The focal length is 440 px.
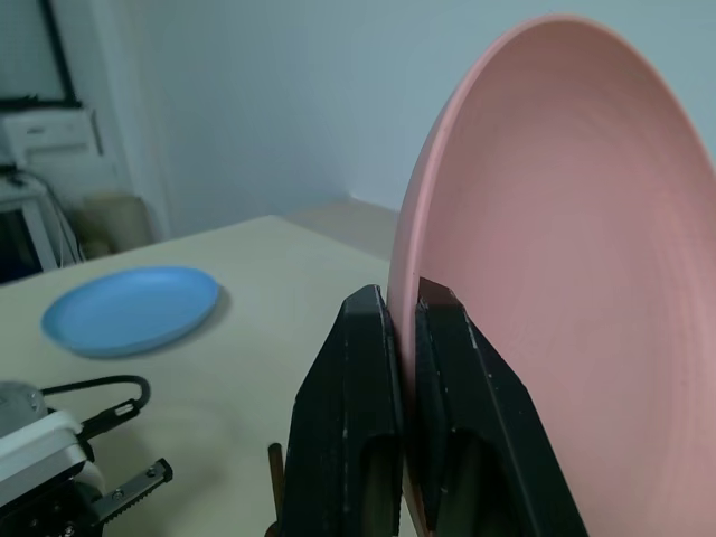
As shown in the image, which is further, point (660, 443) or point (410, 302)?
point (660, 443)

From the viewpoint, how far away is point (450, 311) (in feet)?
0.240

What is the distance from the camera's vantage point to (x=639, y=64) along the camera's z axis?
14.9cm

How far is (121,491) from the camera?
0.776ft

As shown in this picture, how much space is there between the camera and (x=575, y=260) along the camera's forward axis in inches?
6.26

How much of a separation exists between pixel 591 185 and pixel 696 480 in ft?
0.373

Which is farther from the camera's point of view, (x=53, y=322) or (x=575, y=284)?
(x=53, y=322)

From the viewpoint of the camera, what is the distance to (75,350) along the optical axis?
18.49 inches

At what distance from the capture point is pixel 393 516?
62mm

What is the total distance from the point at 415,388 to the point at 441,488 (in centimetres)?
1.5

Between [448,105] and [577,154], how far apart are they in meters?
0.096

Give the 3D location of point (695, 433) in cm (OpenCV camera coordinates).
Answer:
(13.1, 6.3, 16.6)

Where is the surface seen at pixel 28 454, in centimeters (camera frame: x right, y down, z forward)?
(-13.9, 8.1, 18.7)

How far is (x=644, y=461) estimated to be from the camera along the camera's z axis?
156 mm

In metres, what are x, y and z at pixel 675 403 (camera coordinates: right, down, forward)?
(0.126, 0.053, 0.170)

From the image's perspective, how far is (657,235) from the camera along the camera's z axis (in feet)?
0.598

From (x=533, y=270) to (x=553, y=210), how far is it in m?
0.025

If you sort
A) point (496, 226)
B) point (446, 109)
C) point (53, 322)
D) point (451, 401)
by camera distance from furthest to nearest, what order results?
point (53, 322)
point (496, 226)
point (446, 109)
point (451, 401)

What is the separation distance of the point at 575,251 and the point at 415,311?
0.363 ft

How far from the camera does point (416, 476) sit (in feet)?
0.230

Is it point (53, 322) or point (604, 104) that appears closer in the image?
point (604, 104)

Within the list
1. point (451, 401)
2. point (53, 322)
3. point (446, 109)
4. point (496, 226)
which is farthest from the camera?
point (53, 322)
